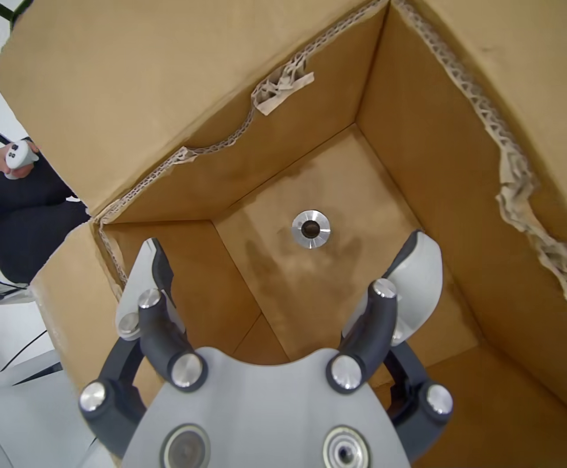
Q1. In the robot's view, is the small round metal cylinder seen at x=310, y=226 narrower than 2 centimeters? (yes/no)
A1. No.

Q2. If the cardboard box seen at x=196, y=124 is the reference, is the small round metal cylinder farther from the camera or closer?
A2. farther

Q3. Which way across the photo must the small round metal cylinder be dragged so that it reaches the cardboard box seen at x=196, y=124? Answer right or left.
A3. left

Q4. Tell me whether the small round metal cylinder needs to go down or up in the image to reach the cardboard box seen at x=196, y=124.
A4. up

